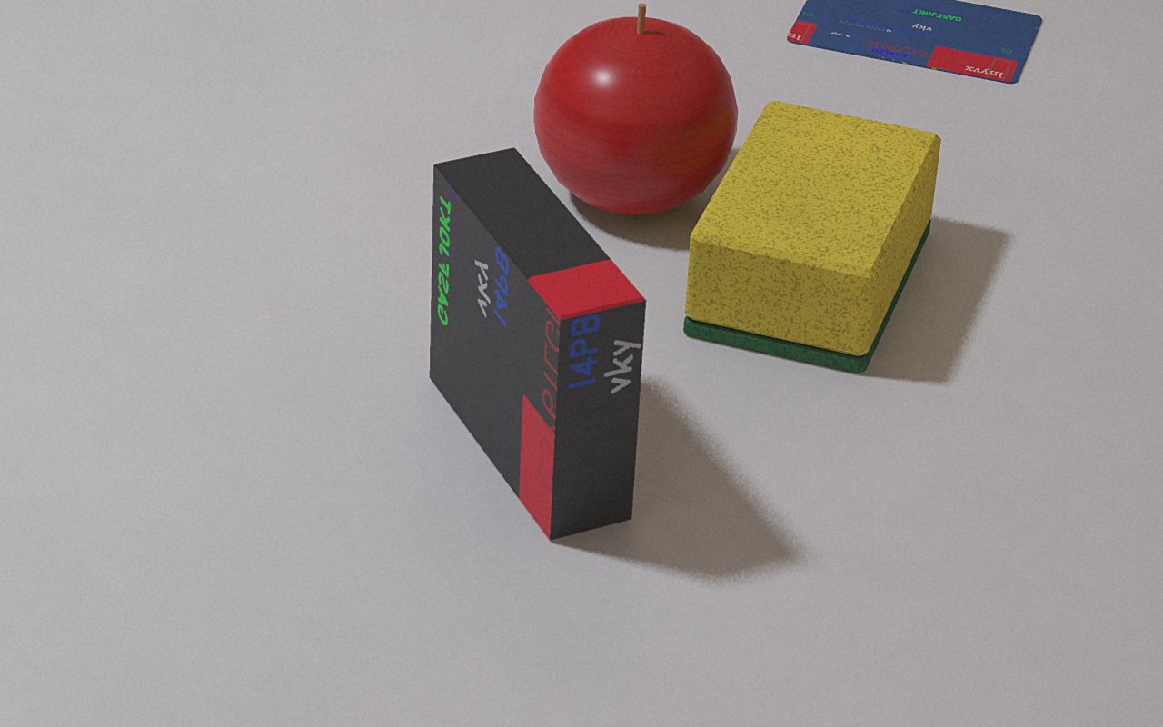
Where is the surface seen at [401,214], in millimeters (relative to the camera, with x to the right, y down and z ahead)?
(-60, -50, 1047)

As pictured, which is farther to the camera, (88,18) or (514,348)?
(88,18)

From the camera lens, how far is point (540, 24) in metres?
1.158

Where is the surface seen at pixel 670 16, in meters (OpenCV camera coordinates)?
(0.033, -0.128, 1.167)

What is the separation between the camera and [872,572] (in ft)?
2.957

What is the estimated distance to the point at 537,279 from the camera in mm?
876

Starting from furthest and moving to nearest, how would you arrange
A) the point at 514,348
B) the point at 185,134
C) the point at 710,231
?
the point at 185,134 → the point at 710,231 → the point at 514,348

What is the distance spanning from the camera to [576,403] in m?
0.881

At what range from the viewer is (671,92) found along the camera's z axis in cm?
101.4

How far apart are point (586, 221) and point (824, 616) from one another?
8.39 inches

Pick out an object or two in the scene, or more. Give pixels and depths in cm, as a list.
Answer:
- sponge [811, 236]: 97.5 cm
- box [535, 342]: 88.2 cm

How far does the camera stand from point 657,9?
1.171 meters

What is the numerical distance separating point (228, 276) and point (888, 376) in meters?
0.213

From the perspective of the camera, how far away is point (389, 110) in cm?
110.2

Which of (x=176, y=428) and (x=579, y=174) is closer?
(x=176, y=428)

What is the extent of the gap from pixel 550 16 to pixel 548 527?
1.025ft

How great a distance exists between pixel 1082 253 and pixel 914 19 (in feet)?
0.529

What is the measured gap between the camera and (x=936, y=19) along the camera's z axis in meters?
1.173
